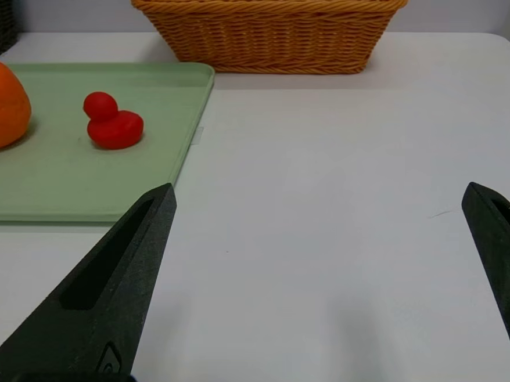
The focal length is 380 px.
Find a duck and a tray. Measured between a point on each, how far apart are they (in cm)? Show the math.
Duck: at (111, 121), depth: about 31.5 cm
Tray: at (56, 191), depth: about 28.6 cm
Gap in the image plane: about 6.7 cm
Depth gap = 31.5 - 28.6 = 2.9 cm
Distance = sqrt(gap in the image plane^2 + depth gap^2) = sqrt(6.7^2 + 2.9^2) = 7.3 cm
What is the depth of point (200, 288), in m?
0.22
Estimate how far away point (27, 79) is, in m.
0.42
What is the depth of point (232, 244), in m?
0.25
